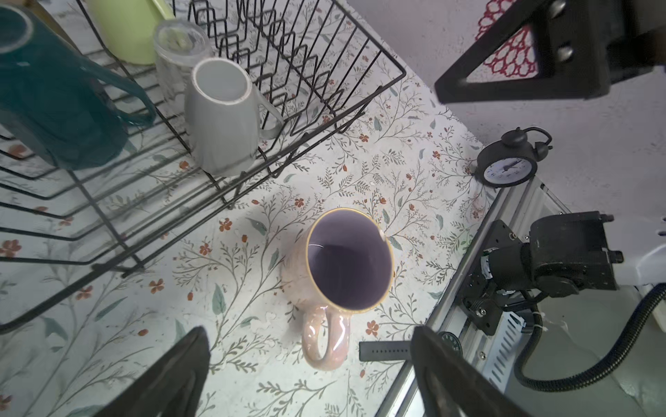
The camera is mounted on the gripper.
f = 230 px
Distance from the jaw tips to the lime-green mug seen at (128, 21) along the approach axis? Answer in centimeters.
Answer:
24.7 cm.
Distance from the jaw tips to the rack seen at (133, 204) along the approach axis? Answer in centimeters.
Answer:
17.7 cm.
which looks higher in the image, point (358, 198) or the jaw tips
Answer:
Point (358, 198).
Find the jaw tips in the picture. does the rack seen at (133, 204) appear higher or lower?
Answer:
Higher.
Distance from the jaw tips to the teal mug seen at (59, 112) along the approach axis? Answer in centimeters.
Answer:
13.3 cm.
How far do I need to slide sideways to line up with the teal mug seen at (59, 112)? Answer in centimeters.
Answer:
Left 20.3 cm.
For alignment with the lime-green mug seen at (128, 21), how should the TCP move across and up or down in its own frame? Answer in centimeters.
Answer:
Left 20.3 cm, then up 14.3 cm.
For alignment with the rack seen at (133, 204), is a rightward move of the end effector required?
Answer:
Nope.
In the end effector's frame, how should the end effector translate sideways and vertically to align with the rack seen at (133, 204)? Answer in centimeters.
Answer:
Left 21.0 cm, then down 3.1 cm.
